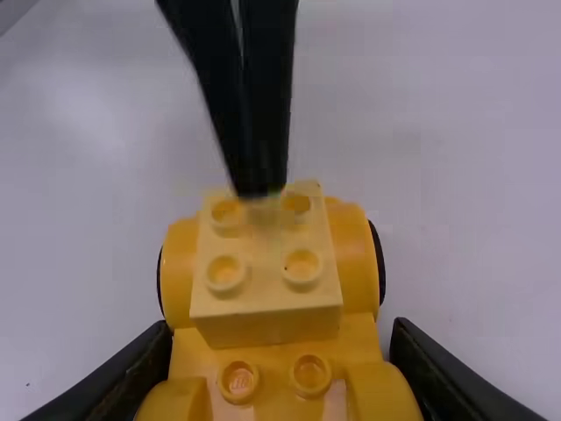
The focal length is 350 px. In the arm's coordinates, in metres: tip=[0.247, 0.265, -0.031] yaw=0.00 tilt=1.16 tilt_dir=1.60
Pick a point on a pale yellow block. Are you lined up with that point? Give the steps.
Pale yellow block: pixel (265, 307)
Where the gripper would land, going straight down: (284, 340)
Gap right in the picture ≈ -0.002 m
Gap up in the picture ≈ -0.003 m
Picture right, in the arm's axes = (cos(yaw), sin(yaw)) = (cos(0.00), sin(0.00)) = (1.000, 0.000)
Picture up, in the arm's axes = (-sin(yaw), cos(yaw)) = (0.000, 1.000)
Move = gap right × picture right + gap up × picture up = -0.002 × (1.000, 0.000) + (-0.003) × (0.000, 1.000) = (-0.002, -0.003) m
New position = tip + move = (0.247, 0.265) + (-0.002, -0.003) = (0.245, 0.262) m
Length of the move = √((-0.002)² + (-0.003)²) = 0.004 m
Lined up (within 0.02 m)? 0.004 < 0.02, so yes
